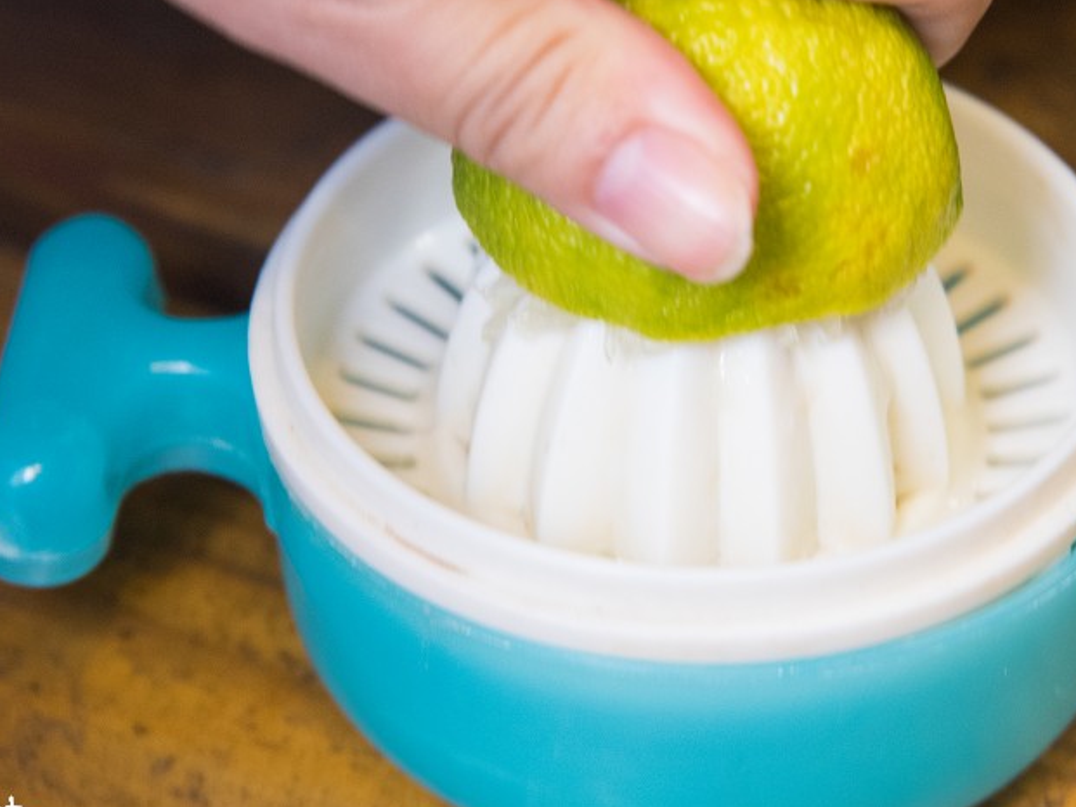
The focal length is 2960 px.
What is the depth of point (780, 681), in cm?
34.2
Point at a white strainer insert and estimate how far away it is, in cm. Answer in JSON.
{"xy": [695, 414], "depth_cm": 36.8}
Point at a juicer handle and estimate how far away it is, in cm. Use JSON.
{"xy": [103, 407], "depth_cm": 38.0}
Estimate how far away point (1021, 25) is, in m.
0.501
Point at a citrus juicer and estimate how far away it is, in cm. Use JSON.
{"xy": [631, 506], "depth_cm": 37.2}
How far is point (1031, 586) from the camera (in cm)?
35.0
